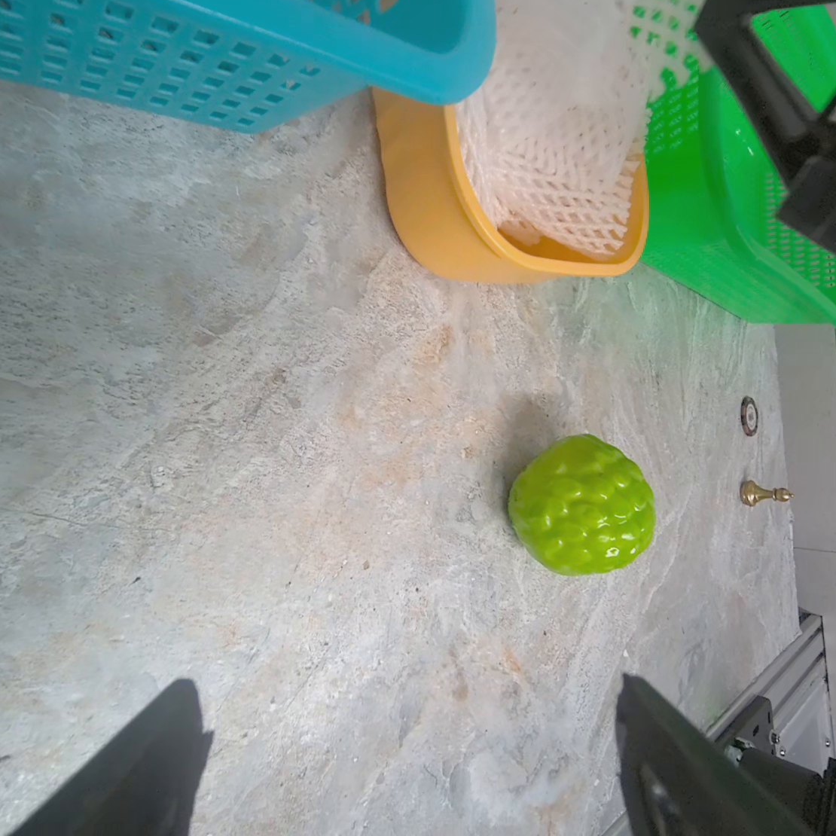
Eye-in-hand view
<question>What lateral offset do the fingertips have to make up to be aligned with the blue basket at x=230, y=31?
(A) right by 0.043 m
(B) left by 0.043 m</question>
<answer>(B) left by 0.043 m</answer>
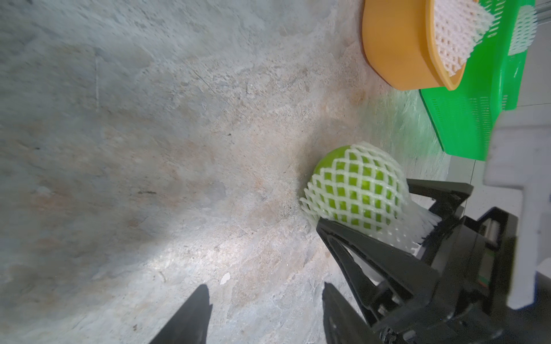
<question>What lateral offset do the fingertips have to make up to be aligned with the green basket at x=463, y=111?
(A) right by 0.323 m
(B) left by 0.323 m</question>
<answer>(A) right by 0.323 m</answer>
